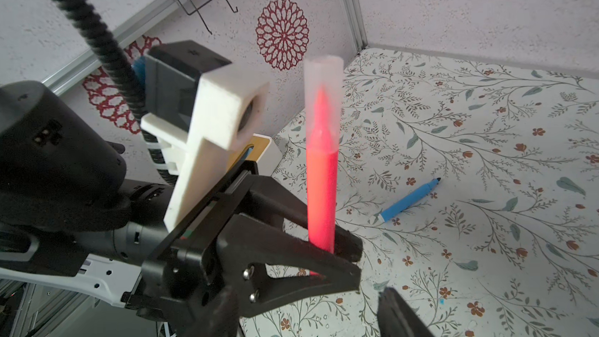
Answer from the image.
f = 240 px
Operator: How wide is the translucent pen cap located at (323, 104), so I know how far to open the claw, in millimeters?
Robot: 15
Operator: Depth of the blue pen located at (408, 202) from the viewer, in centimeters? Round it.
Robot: 41
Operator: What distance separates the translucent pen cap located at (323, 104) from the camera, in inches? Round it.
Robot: 4
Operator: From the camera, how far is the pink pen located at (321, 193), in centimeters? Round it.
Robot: 12
